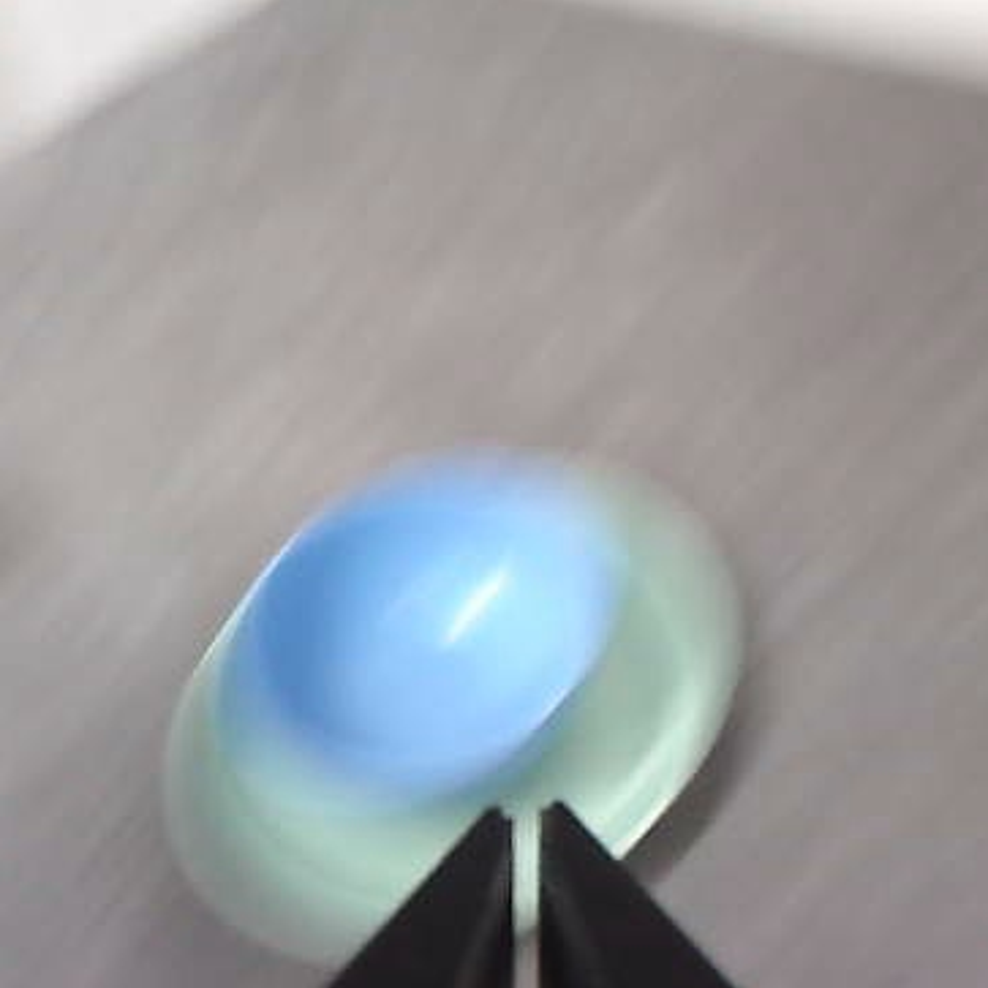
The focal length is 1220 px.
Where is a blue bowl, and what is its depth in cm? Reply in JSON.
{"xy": [423, 630], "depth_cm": 49.0}
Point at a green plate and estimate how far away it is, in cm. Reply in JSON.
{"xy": [300, 866], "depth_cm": 43.8}
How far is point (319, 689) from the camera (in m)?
0.464
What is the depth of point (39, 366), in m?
0.667
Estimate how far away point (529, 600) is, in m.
0.484
